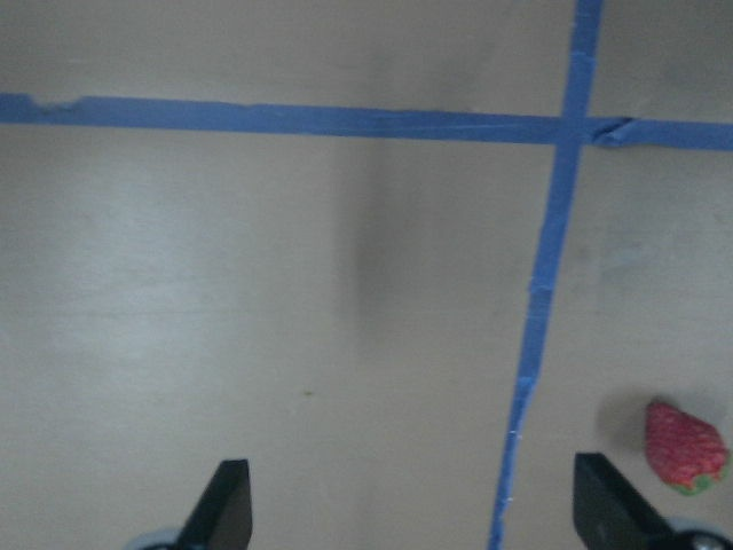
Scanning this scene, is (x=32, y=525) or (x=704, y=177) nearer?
(x=704, y=177)

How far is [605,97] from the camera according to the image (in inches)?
7.65

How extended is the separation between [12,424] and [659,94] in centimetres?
28.1

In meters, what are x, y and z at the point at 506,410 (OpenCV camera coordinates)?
(0.060, 0.058, 0.230)

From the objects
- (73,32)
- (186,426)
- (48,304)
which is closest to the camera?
(73,32)

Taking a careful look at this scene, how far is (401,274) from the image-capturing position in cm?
20.8

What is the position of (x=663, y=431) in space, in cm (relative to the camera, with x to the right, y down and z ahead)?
(12.4, 6.5, 22.2)

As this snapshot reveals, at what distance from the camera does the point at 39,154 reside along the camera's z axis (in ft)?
0.602

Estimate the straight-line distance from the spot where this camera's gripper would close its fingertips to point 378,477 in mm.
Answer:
81

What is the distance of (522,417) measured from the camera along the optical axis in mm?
232

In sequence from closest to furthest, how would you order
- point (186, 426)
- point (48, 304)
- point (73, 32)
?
point (73, 32), point (48, 304), point (186, 426)

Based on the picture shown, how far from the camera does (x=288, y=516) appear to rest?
23.7 centimetres

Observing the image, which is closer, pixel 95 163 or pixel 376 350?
pixel 95 163

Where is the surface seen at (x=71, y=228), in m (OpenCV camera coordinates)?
(-0.107, -0.017, 0.192)

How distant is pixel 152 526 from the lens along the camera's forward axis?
233mm

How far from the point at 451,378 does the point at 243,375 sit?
0.086 m

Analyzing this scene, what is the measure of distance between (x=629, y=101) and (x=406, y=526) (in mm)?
202

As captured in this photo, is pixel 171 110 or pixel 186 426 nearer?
pixel 171 110

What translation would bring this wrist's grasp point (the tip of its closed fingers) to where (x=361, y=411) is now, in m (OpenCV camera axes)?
(-0.015, -0.001, 0.064)

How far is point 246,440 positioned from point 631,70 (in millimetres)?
208

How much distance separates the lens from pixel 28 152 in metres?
0.183

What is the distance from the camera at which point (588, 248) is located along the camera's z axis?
0.692 ft

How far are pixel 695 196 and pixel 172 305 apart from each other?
0.208 m

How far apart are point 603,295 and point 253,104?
0.509 feet

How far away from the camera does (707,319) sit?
0.739 feet

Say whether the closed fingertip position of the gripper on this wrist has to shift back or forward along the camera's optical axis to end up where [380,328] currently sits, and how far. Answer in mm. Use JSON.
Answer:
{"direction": "forward", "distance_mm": 54}

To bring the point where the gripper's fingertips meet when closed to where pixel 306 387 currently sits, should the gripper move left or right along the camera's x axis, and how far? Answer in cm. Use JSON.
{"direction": "left", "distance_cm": 3.8}
